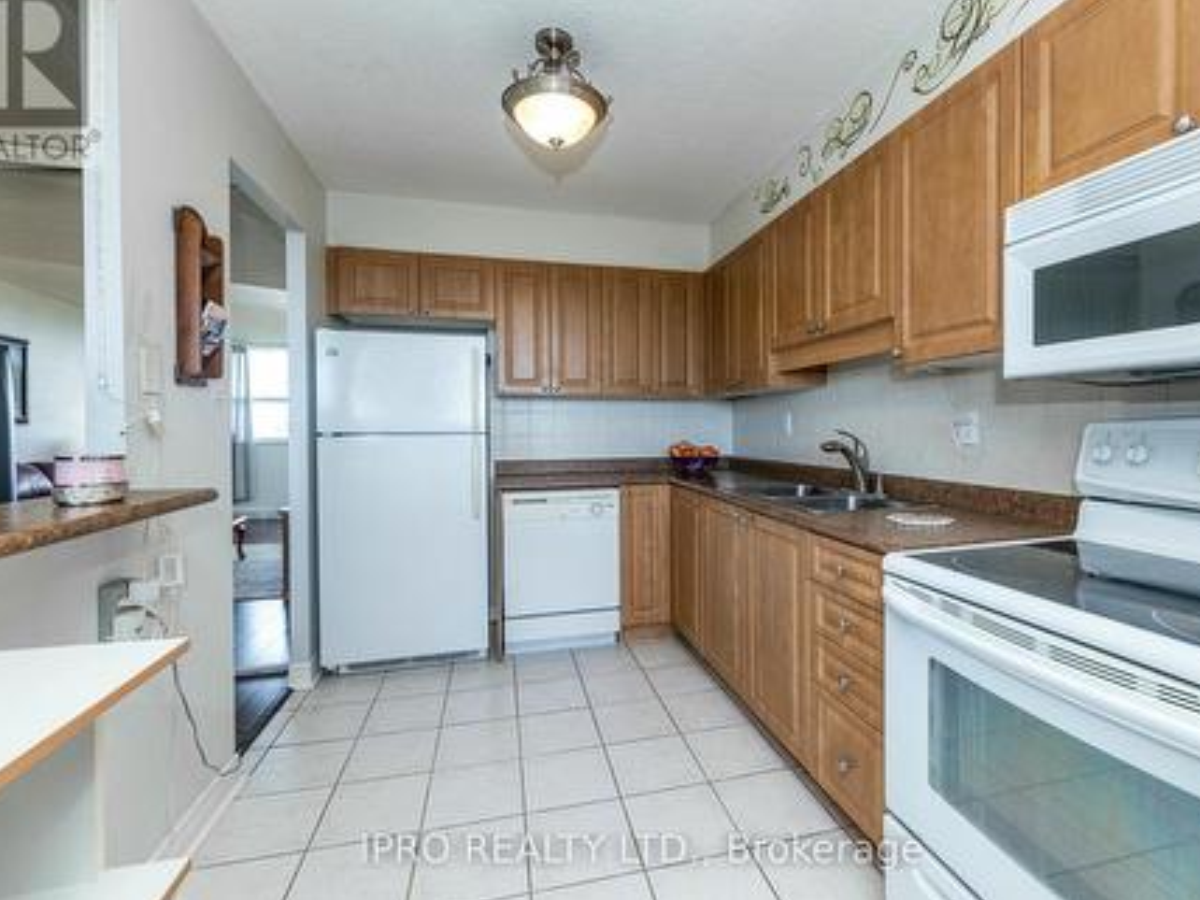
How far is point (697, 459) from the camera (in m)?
3.689
